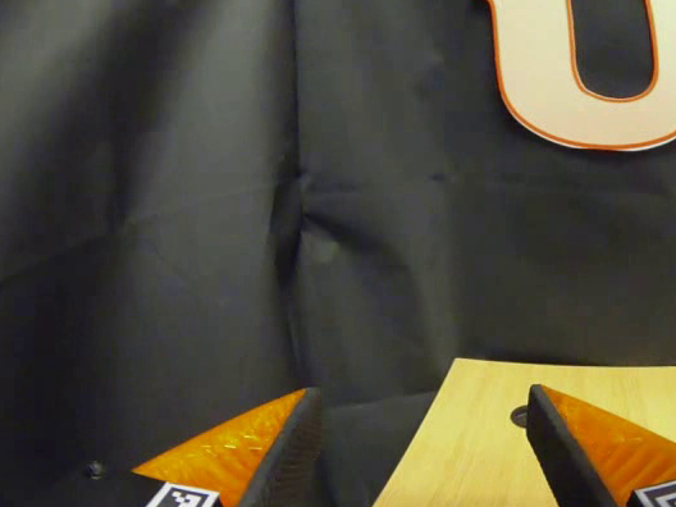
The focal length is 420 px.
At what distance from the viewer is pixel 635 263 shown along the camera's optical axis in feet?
1.493

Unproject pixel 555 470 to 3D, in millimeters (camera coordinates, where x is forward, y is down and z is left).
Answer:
(97, 78, -62)

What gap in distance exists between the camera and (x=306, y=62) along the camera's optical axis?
1.710 ft

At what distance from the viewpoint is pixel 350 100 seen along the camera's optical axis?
541 mm

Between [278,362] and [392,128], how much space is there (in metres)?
0.402

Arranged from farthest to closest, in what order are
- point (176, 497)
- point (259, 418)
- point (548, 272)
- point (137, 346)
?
1. point (548, 272)
2. point (137, 346)
3. point (259, 418)
4. point (176, 497)

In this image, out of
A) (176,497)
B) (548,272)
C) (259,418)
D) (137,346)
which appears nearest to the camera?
(176,497)

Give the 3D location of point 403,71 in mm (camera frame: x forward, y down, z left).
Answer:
(544, -305, -87)

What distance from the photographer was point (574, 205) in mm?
480

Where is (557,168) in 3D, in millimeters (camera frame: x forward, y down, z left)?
(478, -129, -289)

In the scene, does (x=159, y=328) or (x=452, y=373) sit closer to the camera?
(x=159, y=328)

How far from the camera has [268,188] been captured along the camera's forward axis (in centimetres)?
50.5

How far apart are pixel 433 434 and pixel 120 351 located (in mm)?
411

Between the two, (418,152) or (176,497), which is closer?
(176,497)

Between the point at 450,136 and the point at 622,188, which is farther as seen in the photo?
the point at 450,136

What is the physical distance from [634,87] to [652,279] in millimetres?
306

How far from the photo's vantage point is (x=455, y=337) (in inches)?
25.42

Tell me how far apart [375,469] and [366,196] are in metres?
0.540

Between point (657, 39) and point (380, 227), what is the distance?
0.490 meters

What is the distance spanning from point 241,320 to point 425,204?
0.318 metres

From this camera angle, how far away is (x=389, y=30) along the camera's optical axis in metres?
0.528

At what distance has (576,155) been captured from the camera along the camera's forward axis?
17.97 inches

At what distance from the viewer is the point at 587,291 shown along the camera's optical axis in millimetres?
509
